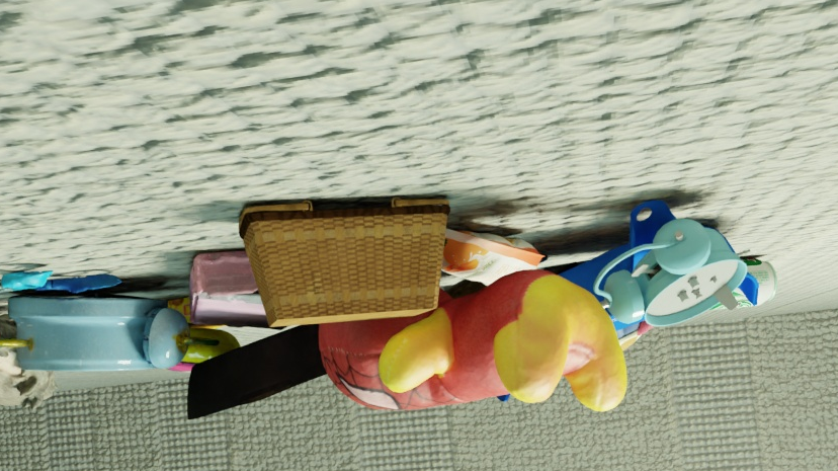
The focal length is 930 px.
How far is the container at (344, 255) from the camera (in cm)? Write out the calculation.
Edges: (238, 231), (447, 222)
True span ≈ 11.8 cm
Span in pixels = √((447 - 238)² + (231 - 222)²) = 209 px
Depth = focal length · true span / span in pixels = 930 · 11.8 / 209 = 52.5 cm
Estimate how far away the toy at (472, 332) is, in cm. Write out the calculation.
Edges: (319, 342), (620, 342)
True span ≈ 20.0 cm
Span in pixels = 620 - 319 = 301 px
Depth = focal length · true span / span in pixels = 930 · 20.0 / 301 = 61.8 cm
